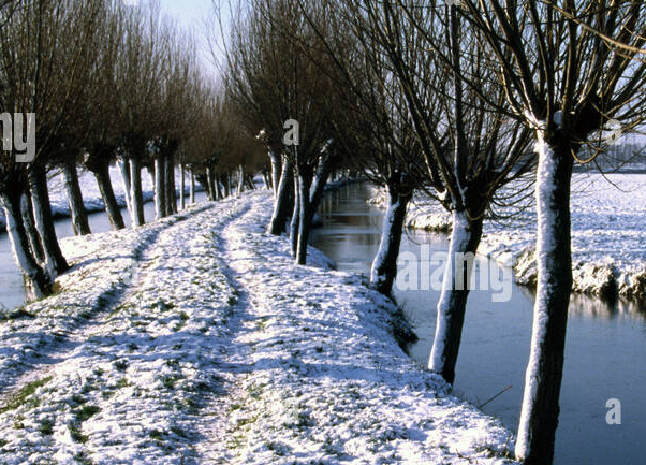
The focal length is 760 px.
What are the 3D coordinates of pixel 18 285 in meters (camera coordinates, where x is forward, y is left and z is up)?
(26.03, 9.45, -1.79)

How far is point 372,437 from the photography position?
8.79m

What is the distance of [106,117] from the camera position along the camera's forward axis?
2597 cm

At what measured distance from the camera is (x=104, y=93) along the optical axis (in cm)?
2366

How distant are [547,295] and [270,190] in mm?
68148

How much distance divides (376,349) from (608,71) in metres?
7.55

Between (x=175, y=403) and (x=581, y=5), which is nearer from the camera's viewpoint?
(x=581, y=5)

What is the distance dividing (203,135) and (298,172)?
85.9ft

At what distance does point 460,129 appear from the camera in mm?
10387

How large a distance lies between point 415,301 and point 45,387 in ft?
47.7

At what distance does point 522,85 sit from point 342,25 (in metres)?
7.99

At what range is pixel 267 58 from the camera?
2239 cm

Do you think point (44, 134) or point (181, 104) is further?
point (181, 104)

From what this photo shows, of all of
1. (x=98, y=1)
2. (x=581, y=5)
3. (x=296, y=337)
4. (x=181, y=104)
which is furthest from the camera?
(x=181, y=104)

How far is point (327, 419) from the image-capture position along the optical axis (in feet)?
31.0

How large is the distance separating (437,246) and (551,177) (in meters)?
29.9

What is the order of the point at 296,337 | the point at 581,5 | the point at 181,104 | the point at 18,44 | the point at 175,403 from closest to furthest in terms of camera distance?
the point at 581,5
the point at 175,403
the point at 296,337
the point at 18,44
the point at 181,104

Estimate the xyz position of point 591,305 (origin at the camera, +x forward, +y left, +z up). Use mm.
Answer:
(22505, -8325, -2214)

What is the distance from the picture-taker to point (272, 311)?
16399 millimetres

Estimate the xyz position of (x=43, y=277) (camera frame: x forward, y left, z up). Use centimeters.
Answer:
(1947, 652, -116)

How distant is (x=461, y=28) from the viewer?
34.8ft

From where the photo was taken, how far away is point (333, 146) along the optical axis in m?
22.8

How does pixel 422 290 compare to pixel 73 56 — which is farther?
pixel 422 290
